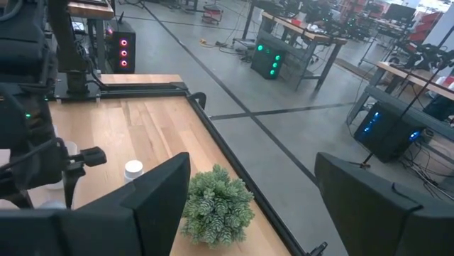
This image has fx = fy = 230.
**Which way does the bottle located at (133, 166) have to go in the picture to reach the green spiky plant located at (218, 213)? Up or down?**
Down.

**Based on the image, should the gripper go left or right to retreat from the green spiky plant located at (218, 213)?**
Right.

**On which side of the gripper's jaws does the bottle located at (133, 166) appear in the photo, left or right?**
Left.

